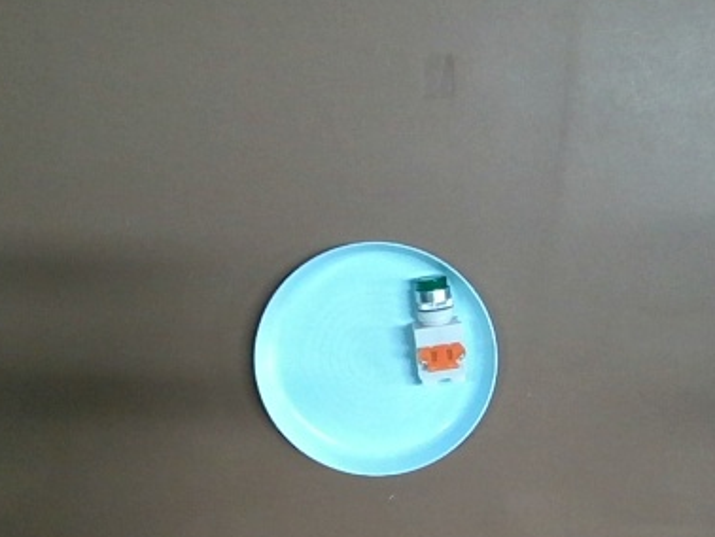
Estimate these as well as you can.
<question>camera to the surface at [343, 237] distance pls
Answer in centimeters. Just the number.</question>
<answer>55.5</answer>
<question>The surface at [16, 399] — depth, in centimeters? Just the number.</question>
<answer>58.3</answer>
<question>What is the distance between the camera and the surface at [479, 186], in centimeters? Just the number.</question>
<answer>54.6</answer>
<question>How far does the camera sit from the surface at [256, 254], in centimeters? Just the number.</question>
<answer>55.9</answer>
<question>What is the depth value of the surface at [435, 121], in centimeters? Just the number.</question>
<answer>54.0</answer>
